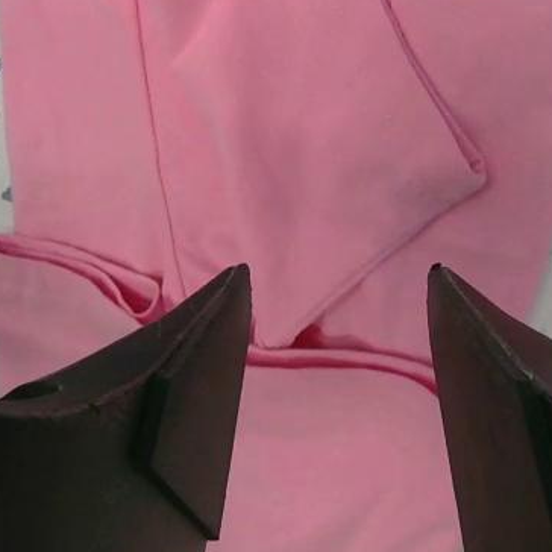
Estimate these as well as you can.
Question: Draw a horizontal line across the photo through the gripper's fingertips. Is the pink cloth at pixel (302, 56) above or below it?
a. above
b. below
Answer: a. above

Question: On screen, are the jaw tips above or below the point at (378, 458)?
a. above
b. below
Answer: a. above

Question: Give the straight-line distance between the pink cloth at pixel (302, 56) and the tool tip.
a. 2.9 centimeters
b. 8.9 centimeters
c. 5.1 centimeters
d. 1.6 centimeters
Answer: b. 8.9 centimeters

